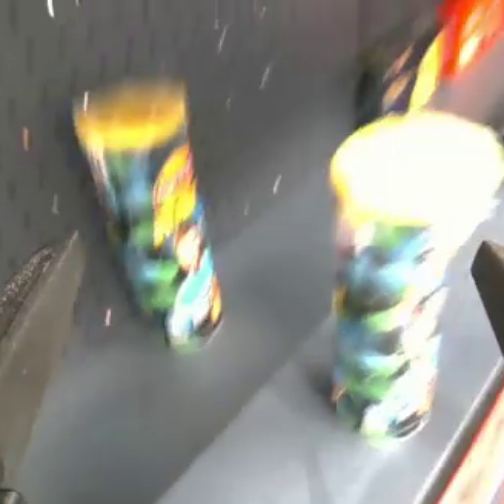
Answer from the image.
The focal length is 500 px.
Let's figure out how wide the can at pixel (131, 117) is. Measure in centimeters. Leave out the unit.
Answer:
7.0
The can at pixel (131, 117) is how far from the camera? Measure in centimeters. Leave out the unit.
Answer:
33.6
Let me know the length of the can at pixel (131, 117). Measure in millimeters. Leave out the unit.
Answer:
215
